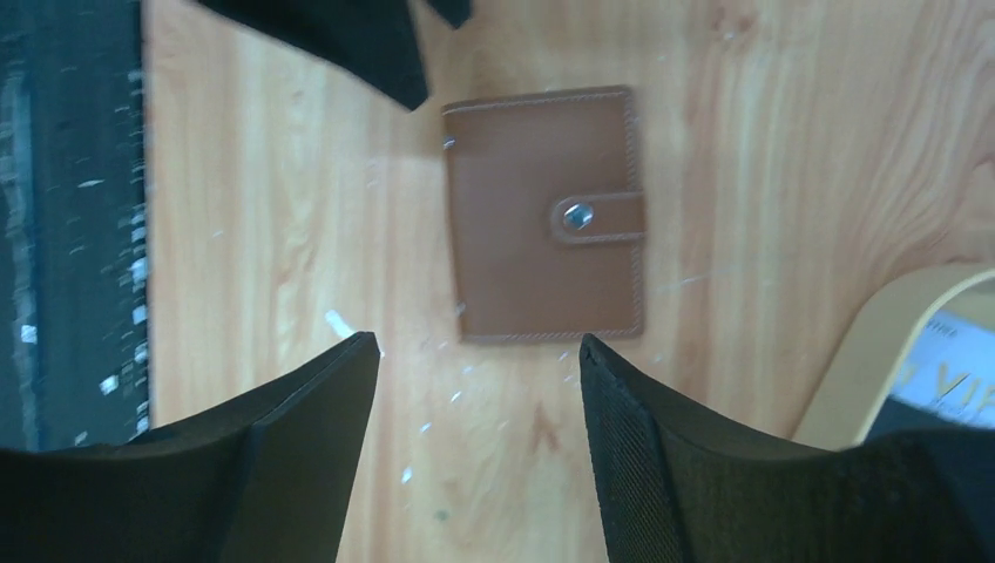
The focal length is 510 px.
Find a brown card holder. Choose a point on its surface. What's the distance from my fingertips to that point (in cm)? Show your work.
Where the fingertips would meet: pixel (472, 345), depth ~ 14.9 cm
Brown card holder: pixel (547, 217), depth ~ 22.6 cm
Ahead = object depth - fingertip depth = 22.6 - 14.9 = 7.7 cm
Right of the fingertips ~ 3.0 cm
Down from the fingertips ~ -4.7 cm
Distance = sqrt(ahead**2 + right**2 + down**2) = sqrt(7.7**2 + 3.0**2 + (-4.7)**2) = 9.5 cm
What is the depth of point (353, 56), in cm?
15.9
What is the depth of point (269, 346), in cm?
24.8
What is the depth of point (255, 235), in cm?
24.6
